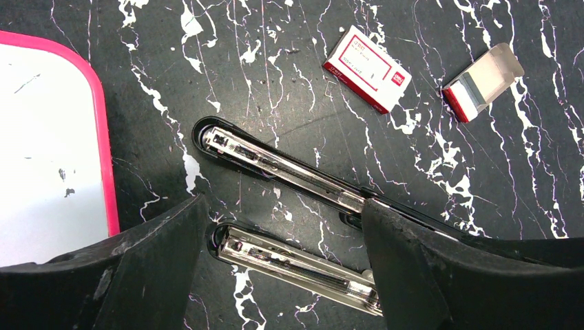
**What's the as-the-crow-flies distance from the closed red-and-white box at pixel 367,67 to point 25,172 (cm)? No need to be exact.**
About 23 cm.

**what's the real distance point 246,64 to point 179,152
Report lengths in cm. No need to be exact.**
About 9 cm.

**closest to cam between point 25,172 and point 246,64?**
Point 25,172.

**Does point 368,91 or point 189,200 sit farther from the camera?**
Point 368,91.

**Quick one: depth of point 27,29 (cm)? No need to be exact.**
About 20 cm.

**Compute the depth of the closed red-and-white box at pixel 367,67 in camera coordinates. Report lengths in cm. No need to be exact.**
About 24 cm.

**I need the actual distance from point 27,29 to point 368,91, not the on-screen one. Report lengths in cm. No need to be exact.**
About 25 cm.

